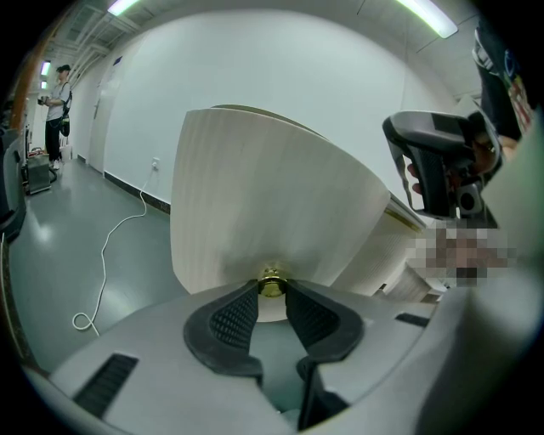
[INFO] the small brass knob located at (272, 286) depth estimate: 106 mm
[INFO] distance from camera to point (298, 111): 693 mm
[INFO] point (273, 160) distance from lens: 97 mm
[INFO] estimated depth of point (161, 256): 693 mm
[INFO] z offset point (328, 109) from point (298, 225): 554 mm
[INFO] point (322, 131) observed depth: 726 mm
